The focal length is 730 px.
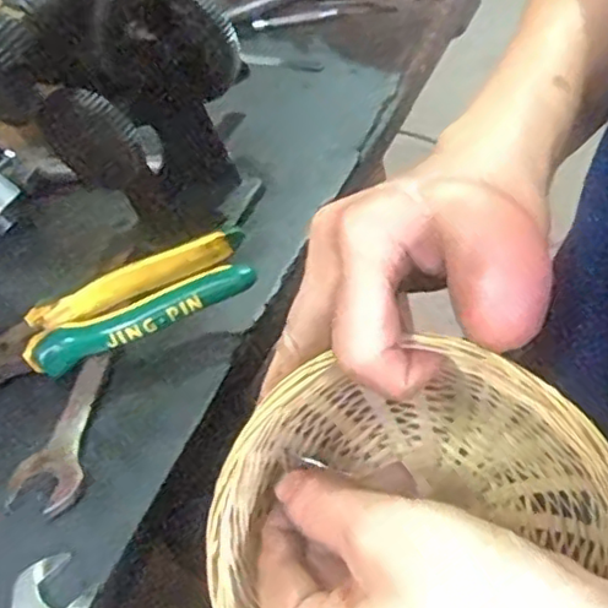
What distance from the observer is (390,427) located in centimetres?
30.4

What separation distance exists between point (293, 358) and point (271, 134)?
12.97 inches

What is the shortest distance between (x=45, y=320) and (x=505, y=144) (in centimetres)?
27.9

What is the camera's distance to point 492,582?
0.623ft

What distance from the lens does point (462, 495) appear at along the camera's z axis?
307 millimetres

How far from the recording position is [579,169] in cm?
29.7

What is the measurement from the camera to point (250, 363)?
1.320 ft

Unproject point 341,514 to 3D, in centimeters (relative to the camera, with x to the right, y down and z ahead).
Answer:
(1.1, 6.3, 21.6)

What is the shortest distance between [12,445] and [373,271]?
0.244 m

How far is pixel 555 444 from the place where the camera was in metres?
0.255

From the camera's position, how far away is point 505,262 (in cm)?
22.3

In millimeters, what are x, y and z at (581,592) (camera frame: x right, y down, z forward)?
(72, 75, 184)

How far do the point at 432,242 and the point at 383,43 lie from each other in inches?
17.22

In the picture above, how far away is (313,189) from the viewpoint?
0.504m

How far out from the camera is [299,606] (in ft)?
0.708

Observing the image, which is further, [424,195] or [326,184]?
[326,184]

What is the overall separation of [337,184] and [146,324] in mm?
177

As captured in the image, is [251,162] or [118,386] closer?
[118,386]

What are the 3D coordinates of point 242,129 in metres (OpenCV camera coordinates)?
(-0.046, -0.131, 0.563)

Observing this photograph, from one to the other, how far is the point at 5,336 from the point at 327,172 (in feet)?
0.768

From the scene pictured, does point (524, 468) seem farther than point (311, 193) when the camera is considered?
No

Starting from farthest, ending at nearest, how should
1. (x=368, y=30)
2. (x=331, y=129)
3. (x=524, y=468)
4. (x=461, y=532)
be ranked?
(x=368, y=30) → (x=331, y=129) → (x=524, y=468) → (x=461, y=532)

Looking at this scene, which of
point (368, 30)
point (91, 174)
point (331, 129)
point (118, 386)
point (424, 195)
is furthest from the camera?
point (368, 30)
